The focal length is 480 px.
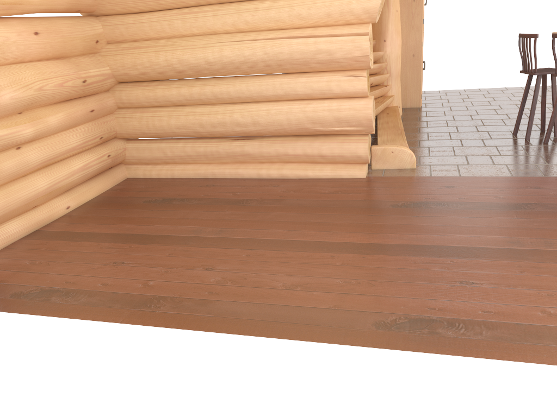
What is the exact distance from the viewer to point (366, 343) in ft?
8.90

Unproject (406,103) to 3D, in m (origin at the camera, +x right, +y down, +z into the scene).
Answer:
(2.40, -1.97, 9.05)

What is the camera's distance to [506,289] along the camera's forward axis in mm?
3106

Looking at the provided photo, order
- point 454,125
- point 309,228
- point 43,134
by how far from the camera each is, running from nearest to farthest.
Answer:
point 309,228 < point 43,134 < point 454,125

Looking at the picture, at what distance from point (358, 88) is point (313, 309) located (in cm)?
286

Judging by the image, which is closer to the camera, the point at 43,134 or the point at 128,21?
the point at 43,134

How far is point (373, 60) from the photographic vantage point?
803cm

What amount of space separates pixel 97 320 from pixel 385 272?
1.99 metres

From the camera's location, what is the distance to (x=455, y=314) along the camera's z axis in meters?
2.90

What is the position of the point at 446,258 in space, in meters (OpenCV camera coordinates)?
(1.23, 0.37, 3.54)

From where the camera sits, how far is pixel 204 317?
122 inches

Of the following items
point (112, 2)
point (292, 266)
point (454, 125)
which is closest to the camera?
point (292, 266)

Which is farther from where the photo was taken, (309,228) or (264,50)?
(264,50)

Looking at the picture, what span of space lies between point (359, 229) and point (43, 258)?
8.91 ft

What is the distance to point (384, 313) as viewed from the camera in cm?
297

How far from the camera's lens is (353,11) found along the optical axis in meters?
4.92

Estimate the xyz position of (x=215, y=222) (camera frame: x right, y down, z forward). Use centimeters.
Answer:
(-60, 13, 458)

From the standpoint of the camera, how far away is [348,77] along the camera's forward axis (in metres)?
5.13

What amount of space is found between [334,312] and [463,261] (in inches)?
43.9

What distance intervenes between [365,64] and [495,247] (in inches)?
94.0

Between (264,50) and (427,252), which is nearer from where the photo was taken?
(427,252)

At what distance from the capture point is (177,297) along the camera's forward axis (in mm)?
3348

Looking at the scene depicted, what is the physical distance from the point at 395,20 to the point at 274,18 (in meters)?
3.48
